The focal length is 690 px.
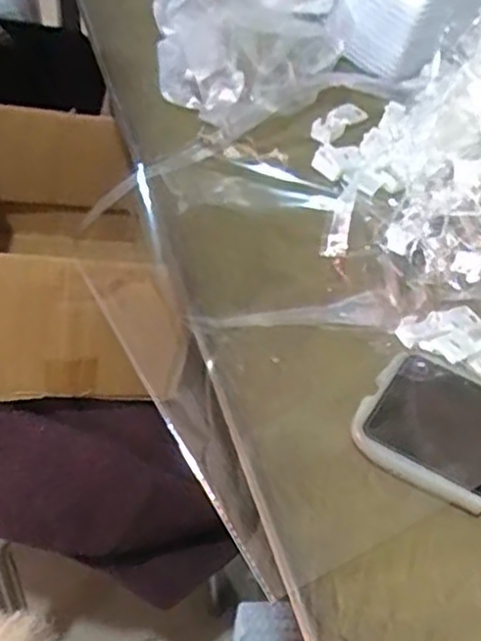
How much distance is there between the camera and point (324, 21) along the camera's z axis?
57.4cm

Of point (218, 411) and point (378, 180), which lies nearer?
point (218, 411)

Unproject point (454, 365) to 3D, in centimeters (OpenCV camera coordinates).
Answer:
(12.6, 2.9, 42.3)

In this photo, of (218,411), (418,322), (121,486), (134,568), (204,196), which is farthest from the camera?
(134,568)

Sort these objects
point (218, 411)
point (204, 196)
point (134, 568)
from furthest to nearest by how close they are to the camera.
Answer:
point (134, 568) → point (204, 196) → point (218, 411)

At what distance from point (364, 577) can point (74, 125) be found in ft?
1.882

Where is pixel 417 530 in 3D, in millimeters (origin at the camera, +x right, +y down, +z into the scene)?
(91, 109, 353)

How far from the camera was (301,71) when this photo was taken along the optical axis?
0.596 meters

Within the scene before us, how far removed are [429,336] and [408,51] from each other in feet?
0.988

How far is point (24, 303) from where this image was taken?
53.4 cm

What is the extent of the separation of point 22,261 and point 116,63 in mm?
278

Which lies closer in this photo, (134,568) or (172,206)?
(172,206)

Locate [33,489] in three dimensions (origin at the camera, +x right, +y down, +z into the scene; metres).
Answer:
(-0.183, 0.150, 0.585)

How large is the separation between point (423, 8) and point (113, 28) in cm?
29.2

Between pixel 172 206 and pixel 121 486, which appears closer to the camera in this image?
pixel 172 206

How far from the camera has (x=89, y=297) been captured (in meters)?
0.549

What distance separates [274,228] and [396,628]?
0.289 metres

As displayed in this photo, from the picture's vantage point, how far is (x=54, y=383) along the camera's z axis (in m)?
0.587

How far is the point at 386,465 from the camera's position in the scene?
381 millimetres

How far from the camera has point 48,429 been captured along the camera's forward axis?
23.66 inches

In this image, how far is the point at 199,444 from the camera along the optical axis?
0.634m

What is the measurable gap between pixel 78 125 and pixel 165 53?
0.154 m

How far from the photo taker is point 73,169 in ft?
2.523
